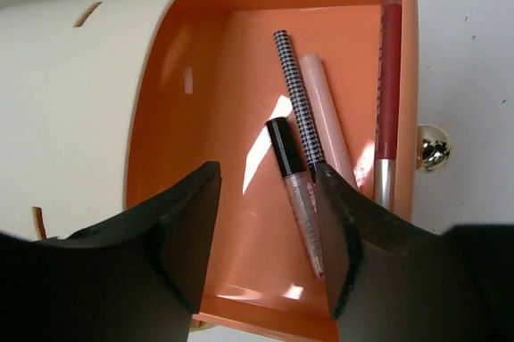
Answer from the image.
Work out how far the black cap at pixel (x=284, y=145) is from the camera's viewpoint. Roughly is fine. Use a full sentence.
The depth of the black cap at pixel (x=284, y=145) is 19 cm.

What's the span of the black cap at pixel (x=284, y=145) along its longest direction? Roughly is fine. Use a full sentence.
In real life, the black cap at pixel (x=284, y=145) is about 3 cm long.

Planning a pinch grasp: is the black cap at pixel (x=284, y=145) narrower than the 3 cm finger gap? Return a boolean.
True

